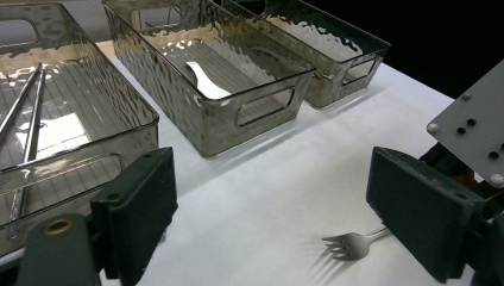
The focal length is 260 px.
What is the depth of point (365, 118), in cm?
38.7
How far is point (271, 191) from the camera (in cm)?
26.1
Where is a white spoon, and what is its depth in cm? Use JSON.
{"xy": [214, 92], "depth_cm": 33.9}
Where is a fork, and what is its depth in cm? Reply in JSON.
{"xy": [348, 244], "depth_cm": 23.2}
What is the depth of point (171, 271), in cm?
19.3
